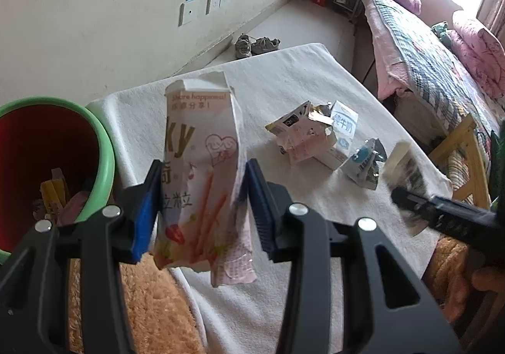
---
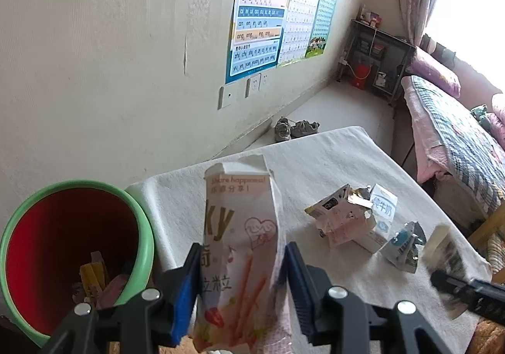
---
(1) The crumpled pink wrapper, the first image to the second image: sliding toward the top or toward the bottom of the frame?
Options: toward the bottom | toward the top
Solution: toward the bottom
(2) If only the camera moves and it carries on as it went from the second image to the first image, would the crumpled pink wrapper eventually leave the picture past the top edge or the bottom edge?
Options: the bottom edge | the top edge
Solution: the top edge
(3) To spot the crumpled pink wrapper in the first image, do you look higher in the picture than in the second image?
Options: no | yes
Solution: yes
